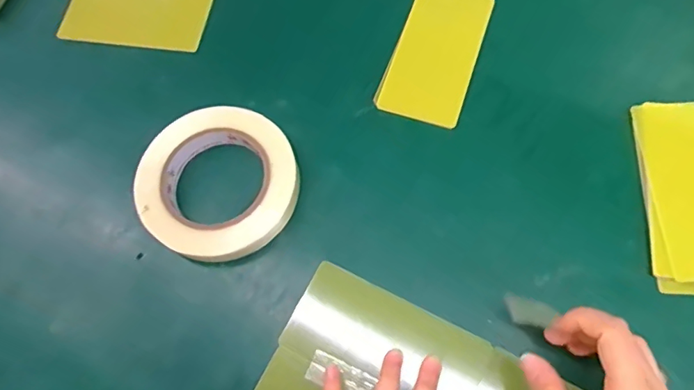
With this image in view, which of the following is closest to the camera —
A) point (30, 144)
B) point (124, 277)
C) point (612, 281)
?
point (612, 281)

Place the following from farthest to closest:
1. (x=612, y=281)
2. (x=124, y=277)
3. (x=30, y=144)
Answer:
(x=30, y=144)
(x=124, y=277)
(x=612, y=281)

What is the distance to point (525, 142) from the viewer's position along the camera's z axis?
0.407 m

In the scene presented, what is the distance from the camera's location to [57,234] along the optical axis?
0.407 metres

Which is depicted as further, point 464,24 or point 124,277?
point 464,24

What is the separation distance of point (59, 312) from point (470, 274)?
0.311 metres

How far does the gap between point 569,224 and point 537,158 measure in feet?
0.195

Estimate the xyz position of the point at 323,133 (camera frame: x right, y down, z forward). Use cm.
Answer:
(-1.9, -5.0, 41.6)

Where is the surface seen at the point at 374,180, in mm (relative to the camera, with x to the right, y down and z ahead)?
(23, -12, 409)

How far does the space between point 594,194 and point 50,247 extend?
42.0cm

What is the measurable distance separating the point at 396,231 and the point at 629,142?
197mm

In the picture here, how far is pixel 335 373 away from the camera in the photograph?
330 millimetres

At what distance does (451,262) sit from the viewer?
1.260 feet

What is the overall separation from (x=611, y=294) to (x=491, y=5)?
264 millimetres

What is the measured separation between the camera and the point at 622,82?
1.338 feet

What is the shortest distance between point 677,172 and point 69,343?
1.538 ft

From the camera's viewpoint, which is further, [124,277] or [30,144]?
[30,144]

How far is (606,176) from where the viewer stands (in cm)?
38.1

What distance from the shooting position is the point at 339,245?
390 millimetres

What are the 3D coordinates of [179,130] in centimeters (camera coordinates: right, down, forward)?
(-13.0, -5.1, 40.7)

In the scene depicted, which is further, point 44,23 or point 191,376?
point 44,23

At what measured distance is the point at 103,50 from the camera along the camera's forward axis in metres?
0.466

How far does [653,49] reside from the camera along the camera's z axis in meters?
0.415
